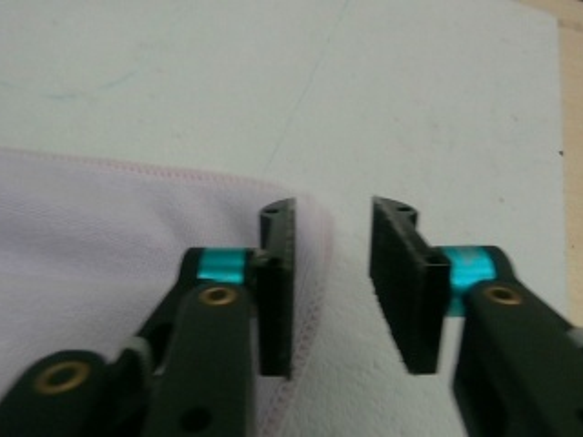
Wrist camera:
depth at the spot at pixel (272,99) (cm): 17.6
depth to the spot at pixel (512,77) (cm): 21.0
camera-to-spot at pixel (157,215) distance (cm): 12.3
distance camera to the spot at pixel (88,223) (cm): 11.4
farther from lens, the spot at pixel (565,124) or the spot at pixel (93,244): spot at pixel (565,124)
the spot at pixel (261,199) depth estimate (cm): 13.2
